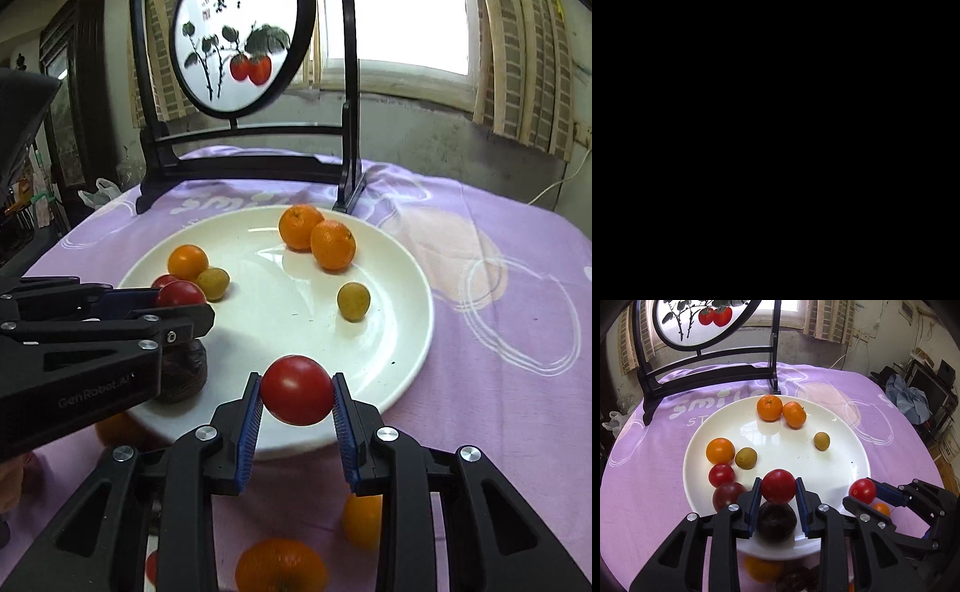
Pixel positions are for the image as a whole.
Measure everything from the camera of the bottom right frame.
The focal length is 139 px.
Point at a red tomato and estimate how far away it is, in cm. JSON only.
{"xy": [778, 486], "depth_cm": 10.6}
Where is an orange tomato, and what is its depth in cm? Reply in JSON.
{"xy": [720, 451], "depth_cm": 15.9}
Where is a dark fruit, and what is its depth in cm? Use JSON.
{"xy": [776, 521], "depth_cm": 12.1}
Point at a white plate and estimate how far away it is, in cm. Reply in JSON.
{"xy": [836, 470], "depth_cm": 18.9}
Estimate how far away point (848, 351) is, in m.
0.758
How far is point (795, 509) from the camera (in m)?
0.154
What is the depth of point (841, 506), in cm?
15.3
